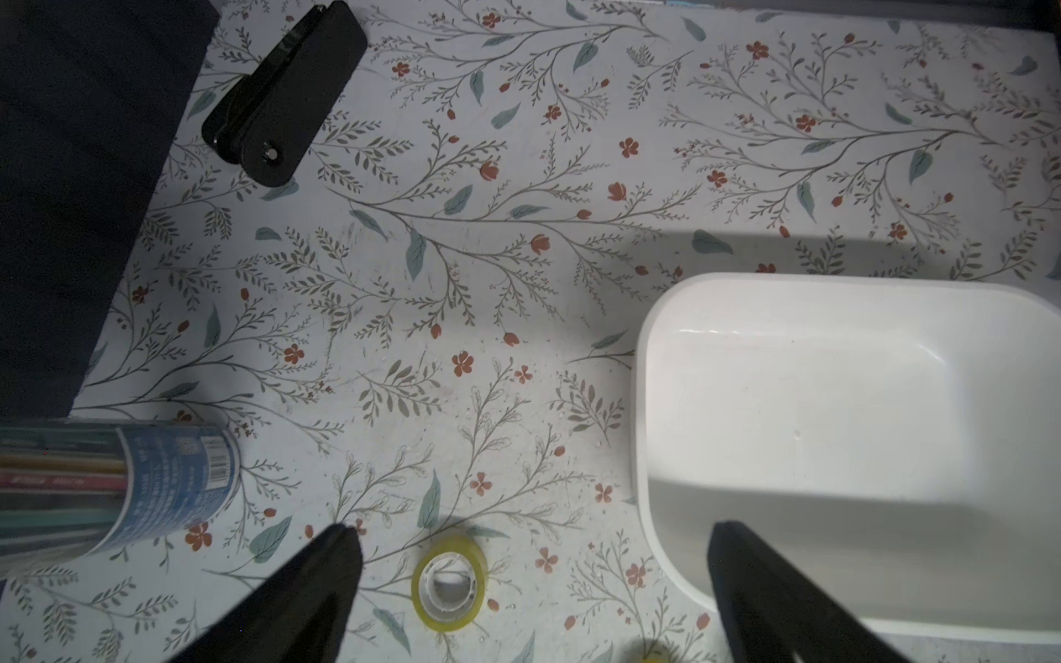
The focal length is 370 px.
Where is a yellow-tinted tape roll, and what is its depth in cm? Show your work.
Position in the image: (458, 544)
Opposite edges: (411, 583), (486, 583)
Size in the image = 486 - 411 = 75 px
True size ≈ 4.6 cm
Distance = focal length · true size / size in the image = 370 · 4.6 / 75 = 22.7 cm
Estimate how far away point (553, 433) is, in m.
0.263
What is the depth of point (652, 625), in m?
0.235
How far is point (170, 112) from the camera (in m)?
0.373
